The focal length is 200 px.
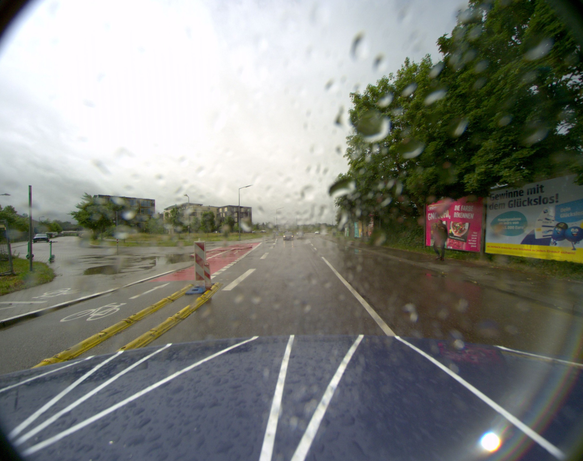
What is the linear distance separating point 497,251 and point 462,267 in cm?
170

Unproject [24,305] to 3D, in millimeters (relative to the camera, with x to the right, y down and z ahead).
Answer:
(-6329, 1715, 4835)

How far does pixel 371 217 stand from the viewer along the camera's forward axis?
17747 millimetres

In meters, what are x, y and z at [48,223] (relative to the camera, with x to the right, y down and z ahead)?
(-94.98, -3.42, 79.54)

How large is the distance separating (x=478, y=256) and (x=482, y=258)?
546 mm

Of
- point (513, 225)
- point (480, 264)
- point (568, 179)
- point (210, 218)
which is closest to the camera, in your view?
point (568, 179)

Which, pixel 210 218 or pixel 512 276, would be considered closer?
pixel 512 276

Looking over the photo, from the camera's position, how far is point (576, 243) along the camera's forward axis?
18.6ft

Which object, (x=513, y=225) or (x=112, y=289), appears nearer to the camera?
(x=112, y=289)

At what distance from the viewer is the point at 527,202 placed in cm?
694

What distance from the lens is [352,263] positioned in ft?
32.7

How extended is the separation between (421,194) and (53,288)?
13205 mm

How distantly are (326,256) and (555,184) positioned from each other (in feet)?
30.4

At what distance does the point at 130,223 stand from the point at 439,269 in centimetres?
3481

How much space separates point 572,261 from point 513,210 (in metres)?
2.31

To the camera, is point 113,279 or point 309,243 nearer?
point 113,279

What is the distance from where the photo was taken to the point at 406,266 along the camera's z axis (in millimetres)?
9297

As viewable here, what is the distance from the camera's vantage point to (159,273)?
8.45 m

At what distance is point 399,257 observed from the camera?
37.0 feet

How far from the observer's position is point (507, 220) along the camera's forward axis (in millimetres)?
7592

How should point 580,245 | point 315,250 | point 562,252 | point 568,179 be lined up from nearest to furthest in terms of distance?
point 568,179, point 580,245, point 562,252, point 315,250

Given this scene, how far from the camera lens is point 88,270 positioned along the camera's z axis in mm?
9549

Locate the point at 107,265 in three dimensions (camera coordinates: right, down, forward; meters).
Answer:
(-9.79, 1.72, 10.81)
